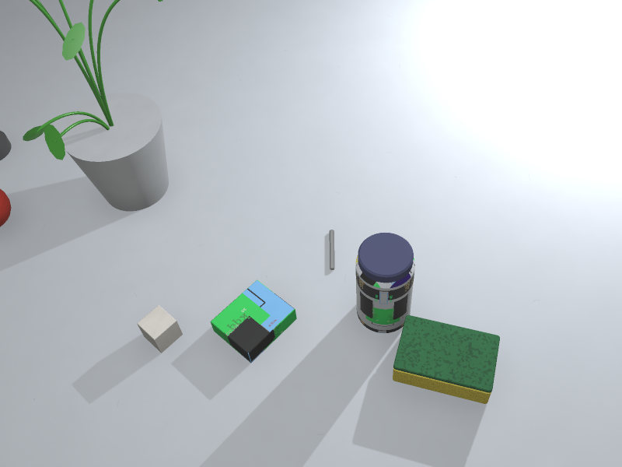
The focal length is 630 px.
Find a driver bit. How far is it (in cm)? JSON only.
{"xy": [332, 250], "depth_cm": 88.0}
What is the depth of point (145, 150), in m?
0.86
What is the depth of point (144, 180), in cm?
90.9
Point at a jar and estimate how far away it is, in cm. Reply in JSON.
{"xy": [384, 282], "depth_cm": 71.0}
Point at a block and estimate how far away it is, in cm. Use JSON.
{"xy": [160, 328], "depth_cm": 78.7}
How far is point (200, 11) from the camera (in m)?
1.28
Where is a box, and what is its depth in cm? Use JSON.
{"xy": [253, 321], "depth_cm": 79.6}
